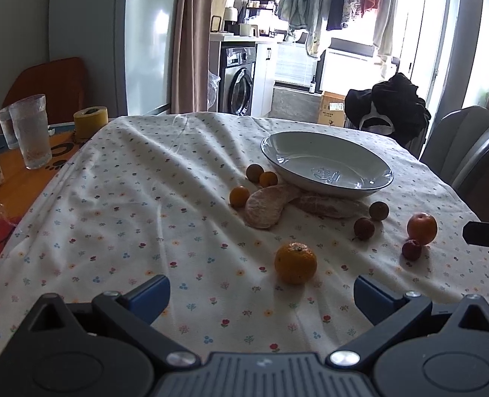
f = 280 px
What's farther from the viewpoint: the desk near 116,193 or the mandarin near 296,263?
the desk
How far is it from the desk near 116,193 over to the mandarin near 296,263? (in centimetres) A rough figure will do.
26 centimetres
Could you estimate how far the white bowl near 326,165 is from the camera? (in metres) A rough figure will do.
0.45 metres
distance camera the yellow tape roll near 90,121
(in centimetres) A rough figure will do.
51 centimetres
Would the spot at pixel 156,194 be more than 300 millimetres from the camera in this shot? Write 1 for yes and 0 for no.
1
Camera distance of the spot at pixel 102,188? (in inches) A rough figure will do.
14 inches
